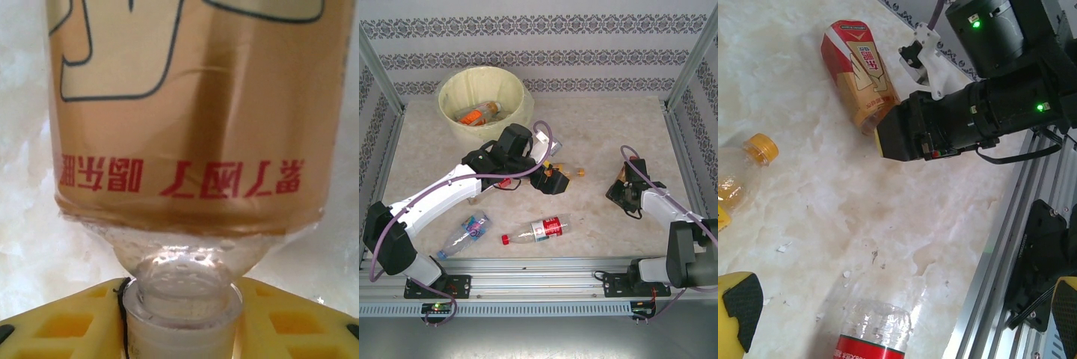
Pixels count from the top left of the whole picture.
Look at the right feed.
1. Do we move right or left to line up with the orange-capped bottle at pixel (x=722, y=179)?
Left, I think.
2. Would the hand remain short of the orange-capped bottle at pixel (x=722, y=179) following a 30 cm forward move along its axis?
no
